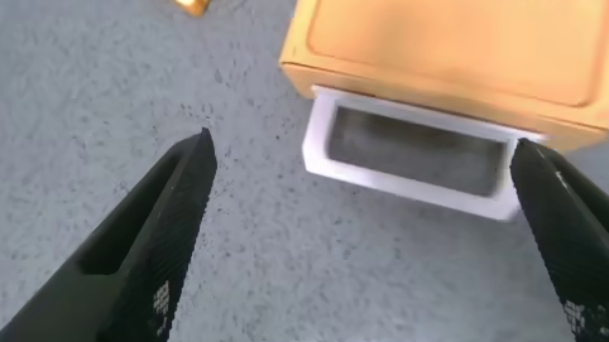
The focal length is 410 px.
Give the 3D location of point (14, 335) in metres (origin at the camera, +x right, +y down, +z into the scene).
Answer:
(-0.048, 0.027, 0.070)

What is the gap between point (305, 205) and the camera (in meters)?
0.319

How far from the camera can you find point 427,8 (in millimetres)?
245

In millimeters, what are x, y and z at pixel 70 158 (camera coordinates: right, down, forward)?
(-201, -11, 366)

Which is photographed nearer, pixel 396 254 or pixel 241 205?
pixel 396 254

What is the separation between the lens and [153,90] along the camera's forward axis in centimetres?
35.9

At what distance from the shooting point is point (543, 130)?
0.234 m

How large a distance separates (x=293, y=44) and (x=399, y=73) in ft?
0.223

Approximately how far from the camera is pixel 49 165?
1.211 feet

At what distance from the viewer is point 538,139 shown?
0.248 m

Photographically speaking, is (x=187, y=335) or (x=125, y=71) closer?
(x=187, y=335)

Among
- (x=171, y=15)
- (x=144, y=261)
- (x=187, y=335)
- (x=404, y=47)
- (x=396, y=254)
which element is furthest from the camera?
(x=171, y=15)

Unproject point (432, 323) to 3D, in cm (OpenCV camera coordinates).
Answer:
(9.2, 10.9, 28.8)

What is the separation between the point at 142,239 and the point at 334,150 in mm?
243

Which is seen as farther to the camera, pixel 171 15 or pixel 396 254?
pixel 171 15

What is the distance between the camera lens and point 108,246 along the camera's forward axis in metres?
0.086

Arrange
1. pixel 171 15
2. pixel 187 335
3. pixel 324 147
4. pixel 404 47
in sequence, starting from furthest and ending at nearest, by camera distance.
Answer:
pixel 171 15 > pixel 187 335 > pixel 324 147 > pixel 404 47

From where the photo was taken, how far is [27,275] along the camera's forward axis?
359 millimetres

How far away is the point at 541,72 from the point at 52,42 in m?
0.404

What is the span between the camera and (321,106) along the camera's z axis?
28.1 centimetres

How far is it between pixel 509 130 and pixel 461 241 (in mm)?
91

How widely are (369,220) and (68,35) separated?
1.040 feet

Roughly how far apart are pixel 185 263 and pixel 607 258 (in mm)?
93
